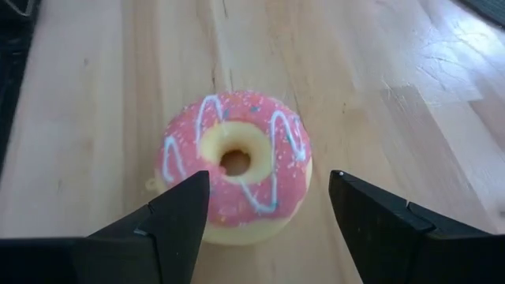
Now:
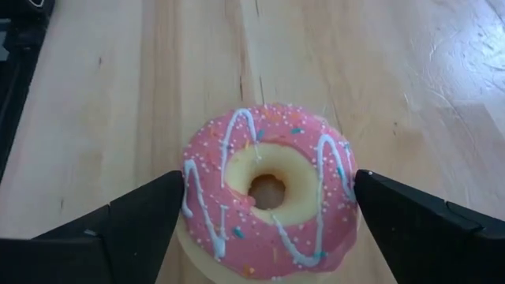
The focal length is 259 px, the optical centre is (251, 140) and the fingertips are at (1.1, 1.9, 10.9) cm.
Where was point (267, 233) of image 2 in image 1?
[233, 191]
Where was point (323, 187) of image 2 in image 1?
[275, 151]
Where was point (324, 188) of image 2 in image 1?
[276, 152]
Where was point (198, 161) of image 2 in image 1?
[176, 138]
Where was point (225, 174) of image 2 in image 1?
[199, 147]
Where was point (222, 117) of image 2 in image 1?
[195, 103]
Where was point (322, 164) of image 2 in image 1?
[274, 133]
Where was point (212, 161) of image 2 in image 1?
[188, 137]
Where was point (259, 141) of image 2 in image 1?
[224, 119]
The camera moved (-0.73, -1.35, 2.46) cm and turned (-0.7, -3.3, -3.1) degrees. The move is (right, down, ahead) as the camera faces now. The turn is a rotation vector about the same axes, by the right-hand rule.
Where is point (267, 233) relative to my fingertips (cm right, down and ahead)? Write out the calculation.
In image 1: (233, 191)
Lens distortion: small
With the camera's turn undone = (233, 191) rotated by (0.7, 3.3, 3.1) degrees = (245, 187)
Disparity in y = 187 − 233 = -46 px
Pixels from centre = 187 − 140 = 47 px
Depth = (focal length × move down − pixels from centre × move ahead) / disparity = (259 × (-1.35) − 47 × 2.46) / (-46) = (-349.65 − 115.62) / (-46) = -465.27 / (-46) = 10.1 cm
Right of the camera = (x − centre x) × depth / focal length = (267 − 251) × 10.1 / 259 = 0.6 cm
Down from the camera = (y − centre y) × depth / focal length = (233 − 140) × 10.1 / 259 = 3.6 cm
Offset = (right, down, depth) − fingertips = (0.6, 3.6, 10.1) − (1.1, 1.9, 10.9) = (-0.5, 1.7, -0.8) cm
Would the fingertips close on that exact spot? maybe
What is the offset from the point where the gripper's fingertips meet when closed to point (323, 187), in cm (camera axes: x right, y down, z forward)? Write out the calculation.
In image 1: (275, 151)
Lens distortion: small
With the camera's turn undone = (275, 151) rotated by (0.7, 3.3, 3.1) degrees = (290, 150)
Disparity in y = 150 − 187 = -37 px
Pixels from centre = 150 − 140 = 10 px
Depth = (focal length × move down − pixels from centre × move ahead) / disparity = (259 × (-1.35) − 10 × 2.46) / (-37) = (-349.65 − 24.6) / (-37) = -374.25 / (-37) = 10.1 cm
Right of the camera = (x − centre x) × depth / focal length = (323 − 251) × 10.1 / 259 = 2.8 cm
Down from the camera = (y − centre y) × depth / focal length = (187 − 140) × 10.1 / 259 = 1.8 cm
Offset = (right, down, depth) − fingertips = (2.8, 1.8, 10.1) − (1.1, 1.9, 10.9) = (1.7, -0.1, -0.8) cm
Would the fingertips close on that exact spot? yes
